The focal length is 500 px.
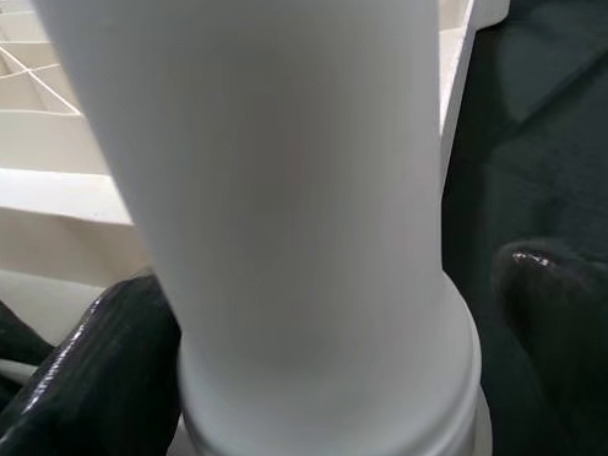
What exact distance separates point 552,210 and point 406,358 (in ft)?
0.63

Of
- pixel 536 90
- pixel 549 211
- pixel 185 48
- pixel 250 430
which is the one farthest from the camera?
pixel 536 90

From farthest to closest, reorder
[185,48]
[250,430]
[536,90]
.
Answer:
1. [536,90]
2. [250,430]
3. [185,48]

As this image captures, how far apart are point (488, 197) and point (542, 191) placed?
27 millimetres

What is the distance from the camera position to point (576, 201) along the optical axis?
22.4 cm

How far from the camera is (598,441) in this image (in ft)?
0.21

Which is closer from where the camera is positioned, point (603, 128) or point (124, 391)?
point (124, 391)

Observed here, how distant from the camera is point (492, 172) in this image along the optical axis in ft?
0.80

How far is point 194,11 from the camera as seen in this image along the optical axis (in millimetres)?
37

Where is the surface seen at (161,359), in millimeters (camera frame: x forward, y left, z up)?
(69, 20, -18)

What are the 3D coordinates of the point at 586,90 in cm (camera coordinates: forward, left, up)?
(30.3, -17.8, 8.7)

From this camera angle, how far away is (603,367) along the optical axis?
0.07 m

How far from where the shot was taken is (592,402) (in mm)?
67

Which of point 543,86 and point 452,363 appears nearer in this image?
point 452,363

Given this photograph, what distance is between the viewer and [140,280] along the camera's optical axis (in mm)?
78

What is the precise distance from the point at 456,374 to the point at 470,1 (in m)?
0.30

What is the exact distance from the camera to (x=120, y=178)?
5.4 cm

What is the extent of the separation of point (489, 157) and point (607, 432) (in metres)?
0.21

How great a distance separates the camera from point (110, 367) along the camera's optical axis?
0.209 feet

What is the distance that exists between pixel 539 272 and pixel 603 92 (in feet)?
0.91

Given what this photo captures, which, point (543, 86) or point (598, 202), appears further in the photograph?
point (543, 86)

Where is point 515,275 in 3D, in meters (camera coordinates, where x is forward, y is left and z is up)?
(0.088, -0.038, -0.008)
